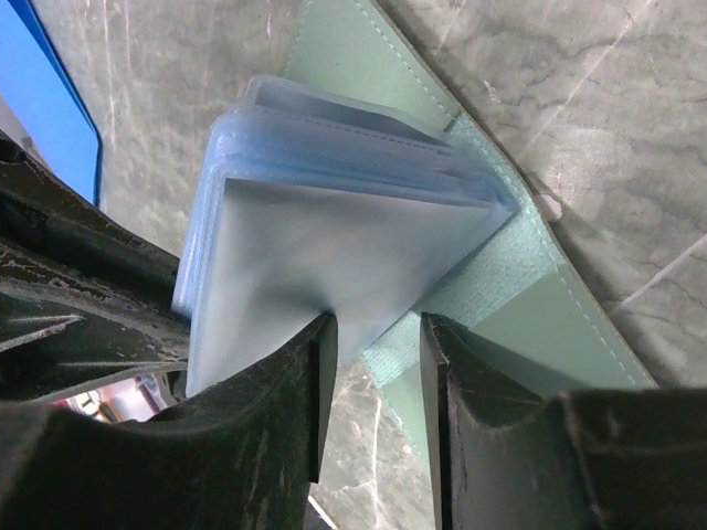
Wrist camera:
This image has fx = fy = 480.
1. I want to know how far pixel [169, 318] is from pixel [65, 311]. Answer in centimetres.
about 3.0 centimetres
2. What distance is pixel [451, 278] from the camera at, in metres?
about 0.136 metres
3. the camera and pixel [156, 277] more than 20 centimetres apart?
no
